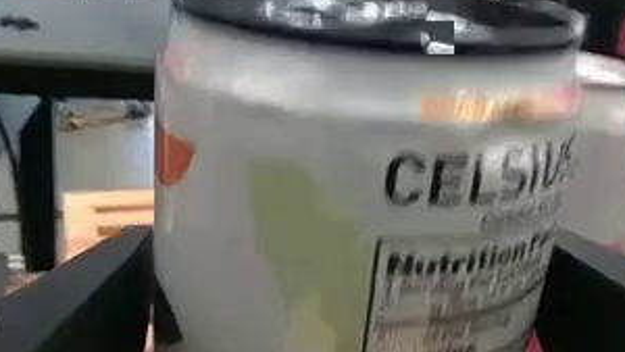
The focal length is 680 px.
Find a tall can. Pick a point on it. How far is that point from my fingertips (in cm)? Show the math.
Where the fingertips would meet: at (345, 247), depth ≈ 10.9 cm
Tall can: at (367, 101), depth ≈ 6.9 cm
Forward = object depth - fingertip depth = 6.9 - 10.9 = -4.0 cm
Right of the fingertips ≈ -0.2 cm
Down from the fingertips ≈ -2.2 cm
Straight-line distance = sqrt(forward^2 + right^2 + down^2) = sqrt((-4.0)^2 + (-0.2)^2 + (-2.2)^2) = 4.6 cm
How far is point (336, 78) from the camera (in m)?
0.069
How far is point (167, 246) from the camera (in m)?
0.086
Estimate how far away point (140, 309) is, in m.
0.096
